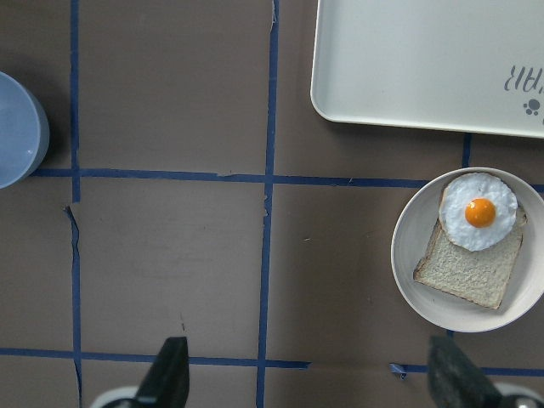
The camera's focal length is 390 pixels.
> Going 0.24 metres along the direction the fingers point: short of the plate at (454, 314) still? Write 1 for yes and 0 for no.
1
> Going 0.66 metres along the direction the fingers point: short of the tray at (431, 64) still? Write 1 for yes and 0 for no.
0
> Going 0.4 metres along the direction the fingers point: short of the bread at (477, 276) still? Write 1 for yes and 0 for no.
0
> Based on this wrist cam shot, is the bread at (477, 276) left of where the TCP is now? Write 1 for yes and 0 for no.
0
